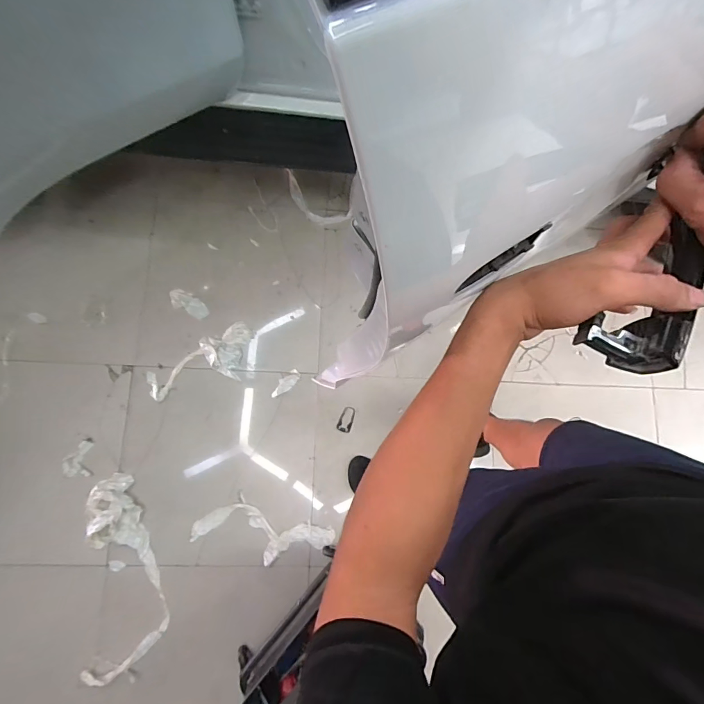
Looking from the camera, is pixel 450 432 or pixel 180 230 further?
pixel 180 230

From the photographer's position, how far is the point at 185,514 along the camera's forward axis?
1.226 meters

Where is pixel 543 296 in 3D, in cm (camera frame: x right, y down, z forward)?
(13.2, -3.8, 27.3)

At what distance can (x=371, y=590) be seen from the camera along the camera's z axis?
0.274 meters

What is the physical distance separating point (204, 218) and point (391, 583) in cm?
131.3

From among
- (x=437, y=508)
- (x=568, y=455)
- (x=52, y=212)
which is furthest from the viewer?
(x=52, y=212)

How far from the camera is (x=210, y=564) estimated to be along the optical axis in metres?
1.246

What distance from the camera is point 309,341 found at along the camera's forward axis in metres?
1.319

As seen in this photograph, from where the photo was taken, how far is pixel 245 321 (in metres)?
1.347

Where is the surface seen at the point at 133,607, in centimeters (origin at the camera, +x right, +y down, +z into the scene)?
(-70.8, 82.8, 128.3)

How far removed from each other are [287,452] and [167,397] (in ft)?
1.352

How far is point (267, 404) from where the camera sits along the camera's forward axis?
1284mm

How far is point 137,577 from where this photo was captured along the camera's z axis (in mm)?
1271

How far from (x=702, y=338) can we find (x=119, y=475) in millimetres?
2109

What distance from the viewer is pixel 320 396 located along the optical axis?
129.5 cm

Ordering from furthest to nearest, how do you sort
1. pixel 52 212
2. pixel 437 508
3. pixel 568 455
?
1. pixel 52 212
2. pixel 568 455
3. pixel 437 508

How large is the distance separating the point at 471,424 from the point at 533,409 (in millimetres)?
1196

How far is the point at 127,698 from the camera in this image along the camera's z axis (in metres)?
1.176

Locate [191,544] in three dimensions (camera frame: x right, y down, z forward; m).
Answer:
(-0.500, 0.601, 1.232)

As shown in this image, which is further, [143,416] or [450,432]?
[143,416]

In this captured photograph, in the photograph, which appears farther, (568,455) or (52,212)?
(52,212)

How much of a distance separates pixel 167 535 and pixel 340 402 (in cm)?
67.0

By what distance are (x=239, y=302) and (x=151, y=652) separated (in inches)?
43.53
